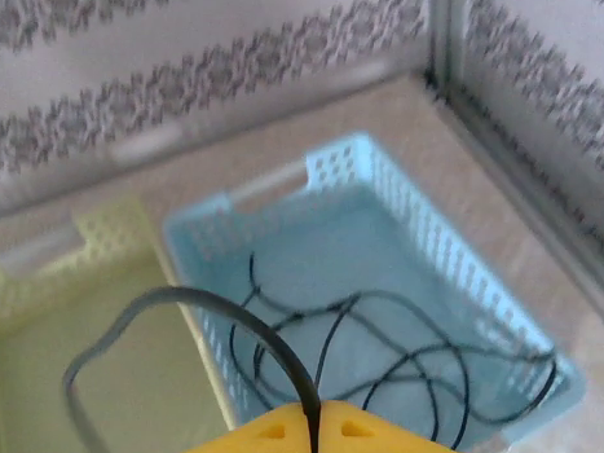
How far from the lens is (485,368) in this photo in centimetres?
39.9

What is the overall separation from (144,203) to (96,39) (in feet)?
0.59

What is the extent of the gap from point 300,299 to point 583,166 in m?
0.30

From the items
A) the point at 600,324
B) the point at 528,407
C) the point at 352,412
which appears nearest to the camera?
the point at 352,412

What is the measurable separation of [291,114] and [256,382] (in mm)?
371

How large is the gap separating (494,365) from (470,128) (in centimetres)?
31.2

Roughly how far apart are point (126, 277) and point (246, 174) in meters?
0.18

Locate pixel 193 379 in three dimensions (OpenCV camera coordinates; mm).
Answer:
(-94, 133, 437)

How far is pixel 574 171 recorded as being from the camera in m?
0.50

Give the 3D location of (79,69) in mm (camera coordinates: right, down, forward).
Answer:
(-238, -168, 547)

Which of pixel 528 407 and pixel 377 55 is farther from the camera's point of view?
pixel 377 55

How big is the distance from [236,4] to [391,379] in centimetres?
41.3

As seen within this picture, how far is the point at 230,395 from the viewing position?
0.35m

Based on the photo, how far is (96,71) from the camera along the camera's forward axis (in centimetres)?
55.4

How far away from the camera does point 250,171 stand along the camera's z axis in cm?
59.3

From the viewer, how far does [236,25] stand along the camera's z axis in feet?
1.85

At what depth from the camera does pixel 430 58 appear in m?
0.66

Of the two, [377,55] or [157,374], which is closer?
[157,374]

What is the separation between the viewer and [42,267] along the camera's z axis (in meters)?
0.48

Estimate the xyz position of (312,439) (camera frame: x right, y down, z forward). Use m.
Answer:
(0.002, 0.033, 0.077)

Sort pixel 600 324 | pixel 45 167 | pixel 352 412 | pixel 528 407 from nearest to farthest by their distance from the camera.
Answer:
1. pixel 352 412
2. pixel 528 407
3. pixel 600 324
4. pixel 45 167

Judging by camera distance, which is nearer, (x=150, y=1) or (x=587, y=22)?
(x=587, y=22)

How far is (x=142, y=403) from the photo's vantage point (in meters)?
0.43
